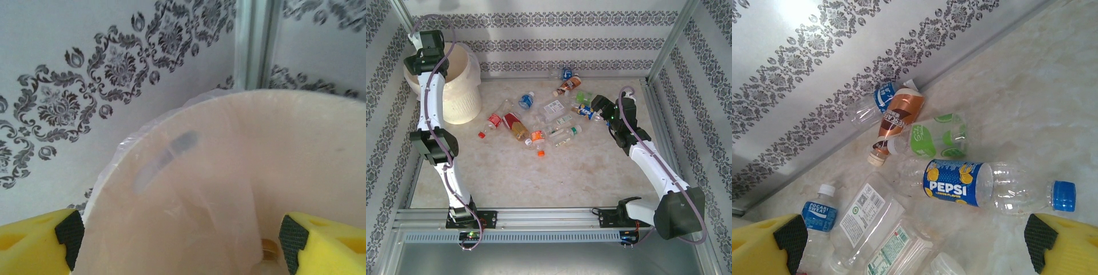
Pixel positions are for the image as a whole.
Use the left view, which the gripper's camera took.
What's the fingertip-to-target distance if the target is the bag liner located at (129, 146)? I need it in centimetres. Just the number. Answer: 10.3
